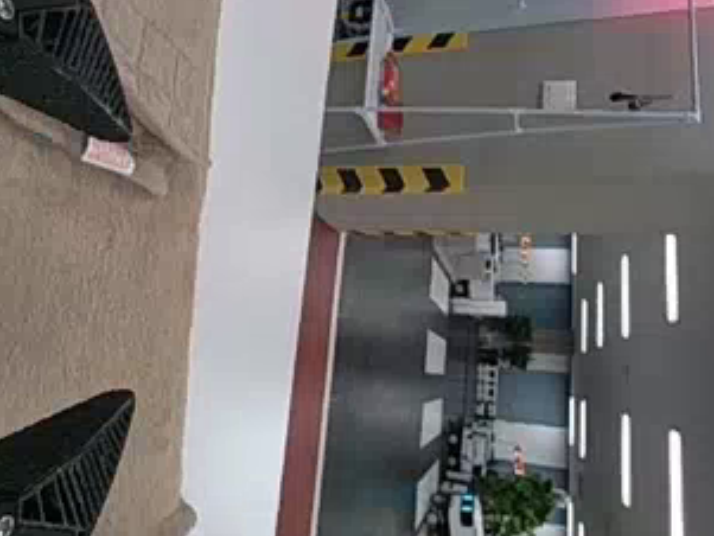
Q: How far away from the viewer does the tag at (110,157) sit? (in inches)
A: 9.4 inches
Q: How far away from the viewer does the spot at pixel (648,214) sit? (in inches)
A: 91.4 inches
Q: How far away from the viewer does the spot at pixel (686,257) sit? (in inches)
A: 213.6 inches
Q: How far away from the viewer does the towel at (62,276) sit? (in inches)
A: 9.0 inches
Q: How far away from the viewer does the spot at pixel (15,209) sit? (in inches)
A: 8.0 inches
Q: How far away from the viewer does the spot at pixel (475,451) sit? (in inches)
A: 351.8 inches
